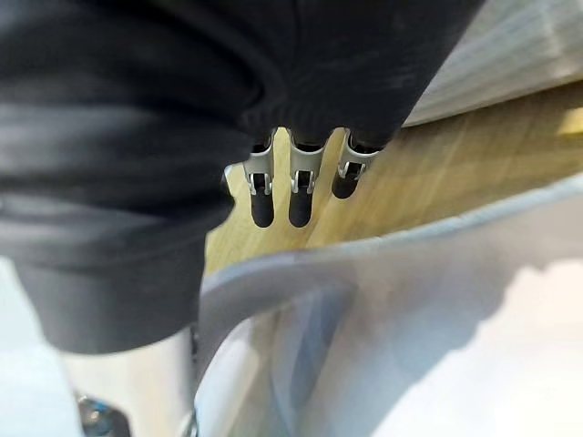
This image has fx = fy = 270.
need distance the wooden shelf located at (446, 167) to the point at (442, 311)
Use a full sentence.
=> The segment joining the wooden shelf located at (446, 167) and the point at (442, 311) has a length of 6.9 cm.
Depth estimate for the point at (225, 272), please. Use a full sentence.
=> In camera coordinates, the point at (225, 272) has a depth of 18.4 cm.
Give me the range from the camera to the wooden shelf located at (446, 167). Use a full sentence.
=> The estimated depth of the wooden shelf located at (446, 167) from the camera is 13.4 cm.
